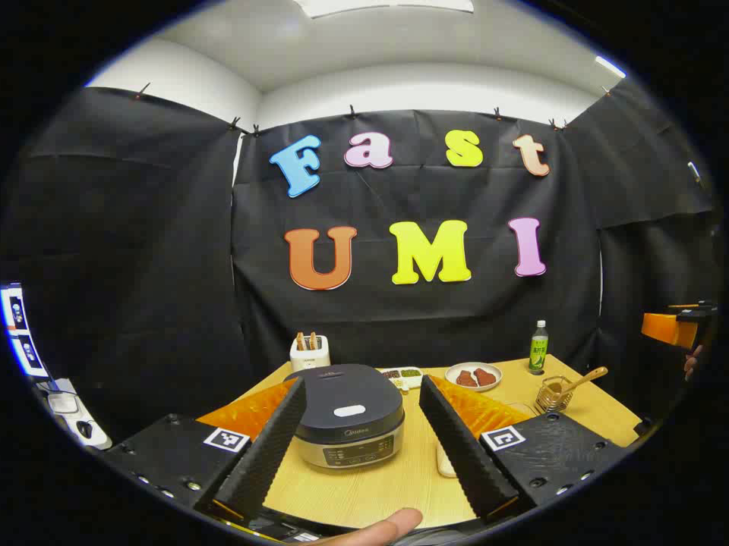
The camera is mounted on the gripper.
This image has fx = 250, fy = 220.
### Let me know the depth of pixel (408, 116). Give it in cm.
93.7

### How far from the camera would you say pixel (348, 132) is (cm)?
95.6

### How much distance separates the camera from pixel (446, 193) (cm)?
91.2

